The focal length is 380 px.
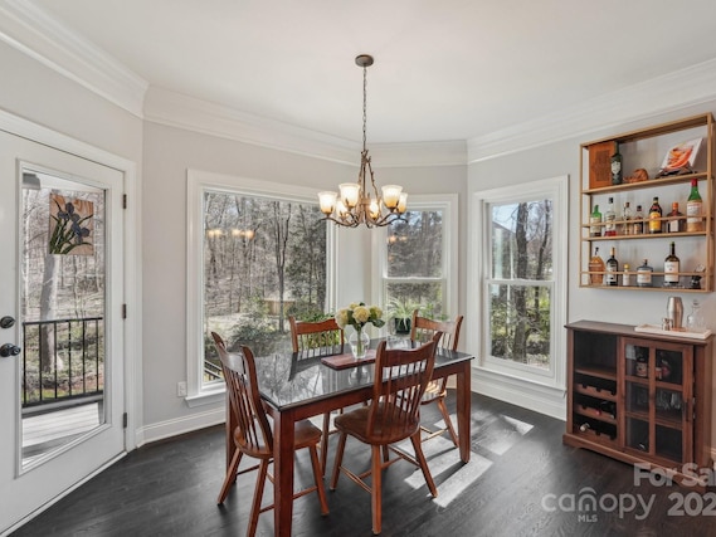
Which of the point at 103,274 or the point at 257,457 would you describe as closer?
the point at 257,457

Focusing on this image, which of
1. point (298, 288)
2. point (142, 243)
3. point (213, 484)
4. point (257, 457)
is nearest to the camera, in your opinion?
point (257, 457)

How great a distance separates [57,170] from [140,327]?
119cm

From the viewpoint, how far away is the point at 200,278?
10.4 feet

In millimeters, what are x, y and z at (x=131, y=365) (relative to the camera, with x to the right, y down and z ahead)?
(-1635, 700, 2757)

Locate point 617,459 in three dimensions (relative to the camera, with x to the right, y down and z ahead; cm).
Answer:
(180, 133, 261)

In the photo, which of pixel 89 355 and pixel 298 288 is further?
pixel 298 288

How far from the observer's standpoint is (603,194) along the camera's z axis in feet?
9.91

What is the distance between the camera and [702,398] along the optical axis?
7.61 feet

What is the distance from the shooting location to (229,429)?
2.24 meters

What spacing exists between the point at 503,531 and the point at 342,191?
206 centimetres

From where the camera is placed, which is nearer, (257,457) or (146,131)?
(257,457)

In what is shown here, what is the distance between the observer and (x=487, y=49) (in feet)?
7.61

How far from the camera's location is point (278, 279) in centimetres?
378

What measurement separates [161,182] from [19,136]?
3.28 ft

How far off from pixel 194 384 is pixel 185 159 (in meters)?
1.84

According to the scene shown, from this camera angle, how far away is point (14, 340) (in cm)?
199

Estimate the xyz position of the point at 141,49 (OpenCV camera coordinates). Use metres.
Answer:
(-1.33, -1.34, 2.34)

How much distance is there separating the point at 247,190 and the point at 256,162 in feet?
0.91

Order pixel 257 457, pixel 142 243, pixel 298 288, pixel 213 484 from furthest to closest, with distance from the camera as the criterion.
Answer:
pixel 298 288
pixel 142 243
pixel 213 484
pixel 257 457

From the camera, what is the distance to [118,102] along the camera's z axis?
104 inches

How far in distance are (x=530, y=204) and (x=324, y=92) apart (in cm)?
219

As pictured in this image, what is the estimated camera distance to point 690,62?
8.08 feet
